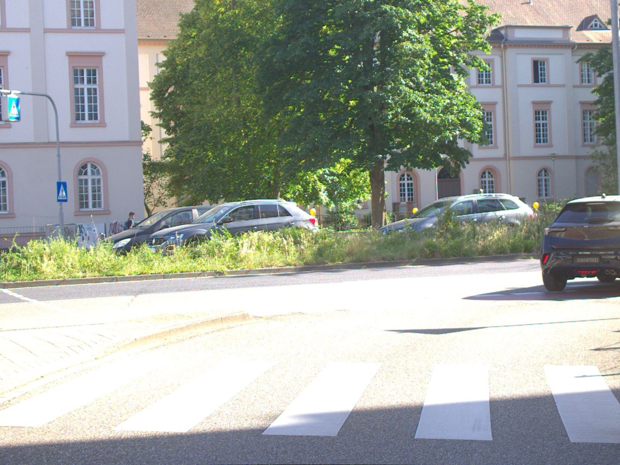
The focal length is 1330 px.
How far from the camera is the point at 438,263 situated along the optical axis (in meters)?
29.8

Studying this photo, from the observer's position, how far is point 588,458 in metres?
8.21

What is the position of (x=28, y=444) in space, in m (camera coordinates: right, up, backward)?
(-1.81, -1.35, -8.54)

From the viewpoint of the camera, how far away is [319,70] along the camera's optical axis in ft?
174

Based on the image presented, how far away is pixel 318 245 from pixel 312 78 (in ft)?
84.7

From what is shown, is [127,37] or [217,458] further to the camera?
[127,37]

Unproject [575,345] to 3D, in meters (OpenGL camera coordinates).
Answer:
(2.85, -1.21, -14.28)

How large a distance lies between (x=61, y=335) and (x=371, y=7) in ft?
119

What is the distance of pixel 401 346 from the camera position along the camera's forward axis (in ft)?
46.8

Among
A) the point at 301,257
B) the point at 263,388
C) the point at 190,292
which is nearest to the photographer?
the point at 263,388

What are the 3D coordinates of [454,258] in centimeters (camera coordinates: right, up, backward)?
(329, -59, -3017)

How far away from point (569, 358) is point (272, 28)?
44.9 meters

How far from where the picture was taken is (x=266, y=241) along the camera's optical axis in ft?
95.1

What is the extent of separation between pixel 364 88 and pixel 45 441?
42.7m

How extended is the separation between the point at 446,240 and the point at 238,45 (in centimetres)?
2778

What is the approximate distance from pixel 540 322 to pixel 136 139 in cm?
4302

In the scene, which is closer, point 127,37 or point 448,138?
point 448,138

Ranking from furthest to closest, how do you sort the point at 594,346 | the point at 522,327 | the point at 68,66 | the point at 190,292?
the point at 68,66 → the point at 190,292 → the point at 522,327 → the point at 594,346

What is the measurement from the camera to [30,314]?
19.6 m

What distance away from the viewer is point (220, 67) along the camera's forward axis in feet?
186

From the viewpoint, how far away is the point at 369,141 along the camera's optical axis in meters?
50.1

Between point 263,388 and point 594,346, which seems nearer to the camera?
point 263,388

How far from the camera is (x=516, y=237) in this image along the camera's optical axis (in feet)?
103
